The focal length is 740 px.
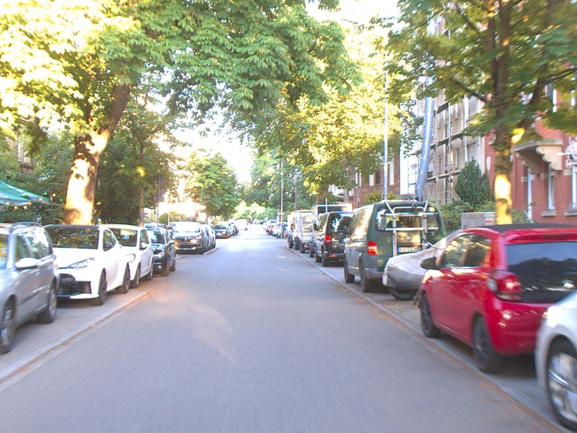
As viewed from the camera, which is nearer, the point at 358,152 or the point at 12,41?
the point at 12,41

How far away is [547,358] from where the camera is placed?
5.93 metres

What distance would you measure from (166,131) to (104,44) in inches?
742

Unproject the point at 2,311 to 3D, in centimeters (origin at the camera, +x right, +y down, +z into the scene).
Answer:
(-317, 100, 811)

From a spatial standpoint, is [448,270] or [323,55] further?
[323,55]

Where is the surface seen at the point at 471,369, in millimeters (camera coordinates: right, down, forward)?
(1910, 1524, 7714)

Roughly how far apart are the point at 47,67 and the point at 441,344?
33.1ft

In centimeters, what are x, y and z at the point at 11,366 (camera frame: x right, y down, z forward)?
(-291, 151, 769)

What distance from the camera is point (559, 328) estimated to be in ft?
18.6

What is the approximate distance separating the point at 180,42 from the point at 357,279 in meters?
7.69

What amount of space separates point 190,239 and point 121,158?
5.14 metres

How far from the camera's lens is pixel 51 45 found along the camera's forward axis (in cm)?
1549

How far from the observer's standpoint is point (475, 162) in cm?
3475

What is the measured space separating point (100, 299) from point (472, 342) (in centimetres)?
793

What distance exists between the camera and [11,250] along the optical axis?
9.28 m

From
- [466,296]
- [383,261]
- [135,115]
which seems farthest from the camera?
[135,115]

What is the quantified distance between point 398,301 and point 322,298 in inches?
65.7

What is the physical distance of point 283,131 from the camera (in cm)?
4041

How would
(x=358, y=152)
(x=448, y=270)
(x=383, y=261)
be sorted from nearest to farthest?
(x=448, y=270), (x=383, y=261), (x=358, y=152)

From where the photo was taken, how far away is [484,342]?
7667mm

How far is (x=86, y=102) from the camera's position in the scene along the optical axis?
19.6 meters

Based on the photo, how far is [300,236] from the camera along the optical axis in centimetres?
4013

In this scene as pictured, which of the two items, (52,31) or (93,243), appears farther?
(93,243)
